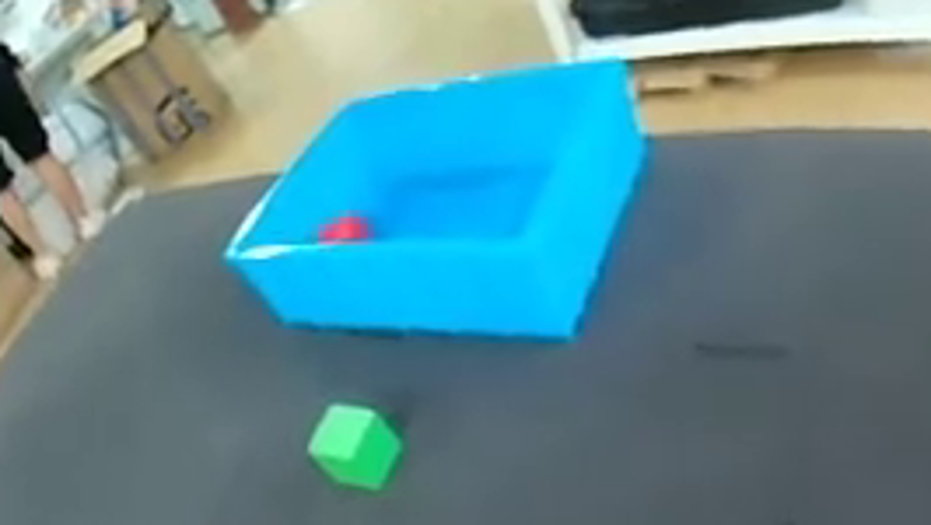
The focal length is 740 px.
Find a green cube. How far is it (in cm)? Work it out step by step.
Position in the image: (355, 449)
Edges: (309, 435), (401, 458)
Apparent size = √((401 - 309)² + (458 - 435)²) = 95 px
Real size ≈ 4.9 cm
Depth = focal length · real size / apparent size = 740 · 4.9 / 95 = 38.2 cm
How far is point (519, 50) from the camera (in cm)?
234.5
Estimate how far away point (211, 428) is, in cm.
44.4
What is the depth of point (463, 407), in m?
0.384
